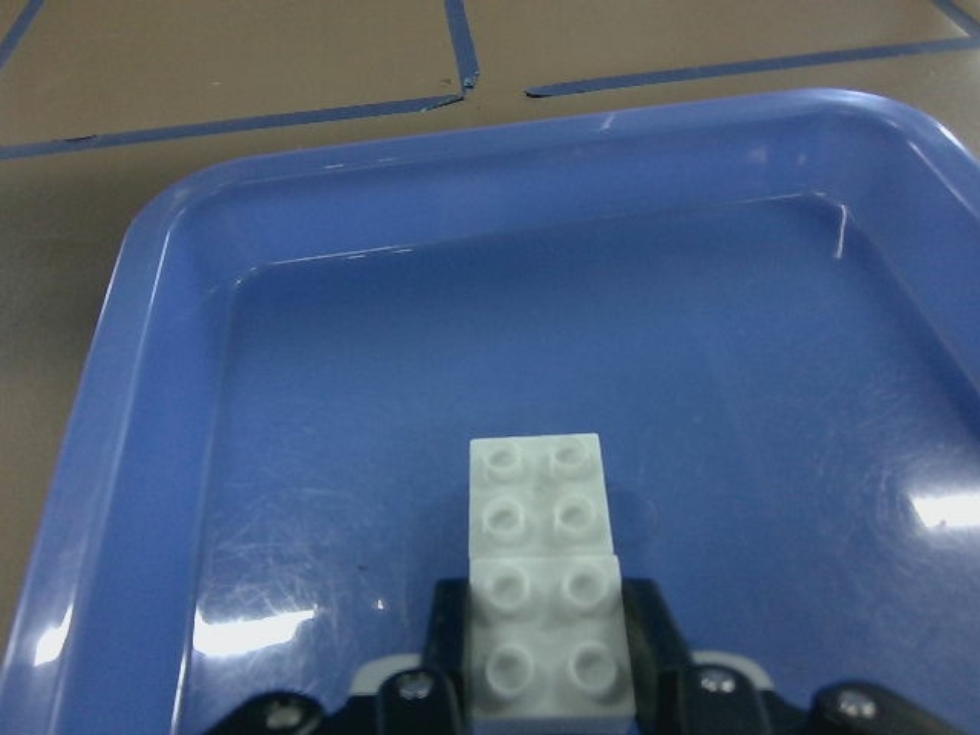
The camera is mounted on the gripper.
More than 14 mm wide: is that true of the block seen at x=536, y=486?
yes
